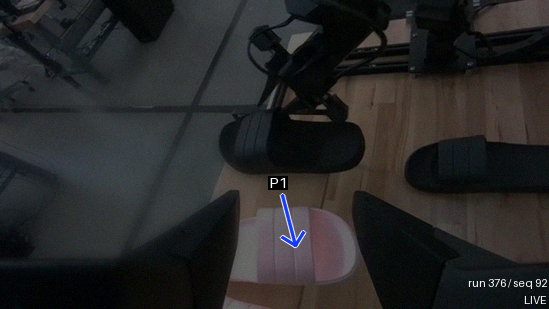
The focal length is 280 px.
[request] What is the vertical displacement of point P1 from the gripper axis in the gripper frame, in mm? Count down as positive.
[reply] 163
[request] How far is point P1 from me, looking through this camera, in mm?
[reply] 342
